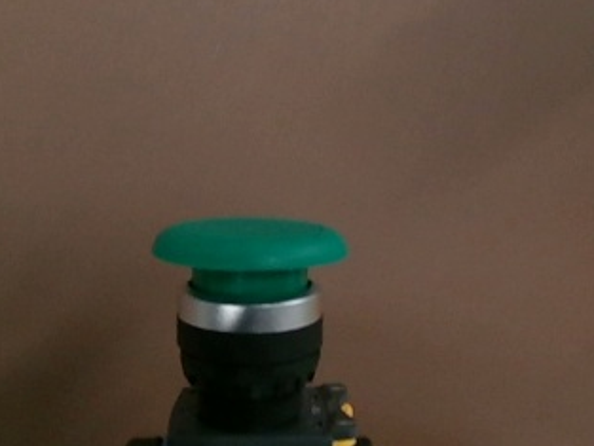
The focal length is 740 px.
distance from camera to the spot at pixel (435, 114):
14in
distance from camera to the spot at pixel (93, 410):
14in
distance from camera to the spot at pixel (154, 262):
14in
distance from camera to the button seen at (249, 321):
5in
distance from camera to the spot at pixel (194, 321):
6in
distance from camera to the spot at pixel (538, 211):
15in
